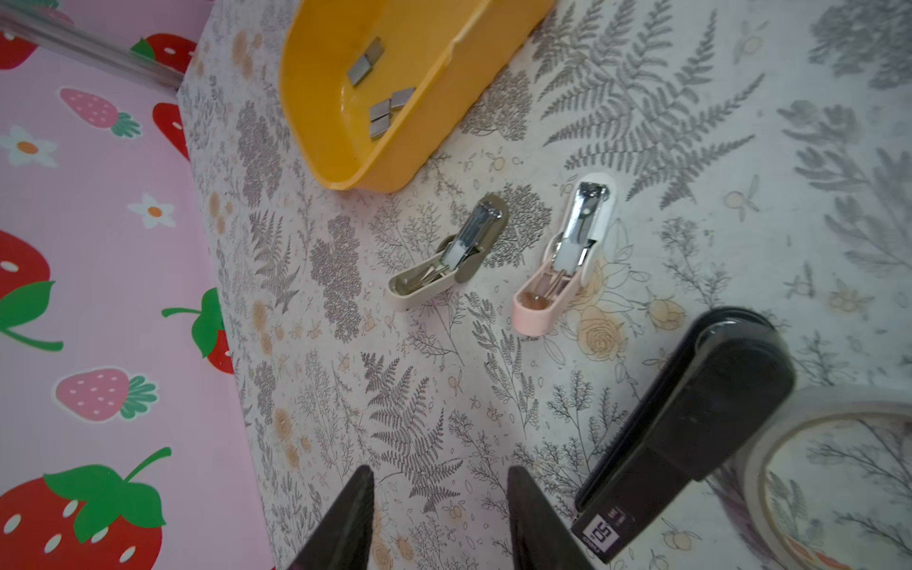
Question: Which sideways direction is away from the black stapler at (691, 419) for the gripper, left or right?
Answer: left

Question: To bring the black stapler at (691, 419) to the yellow tray at (419, 147), should the robot move it toward the left or the right side of the image?
Answer: left

Question: Answer with one object name: which is closer to the gripper's fingertips, the tape roll at (758, 468) or the staples at (380, 110)?
Answer: tape roll

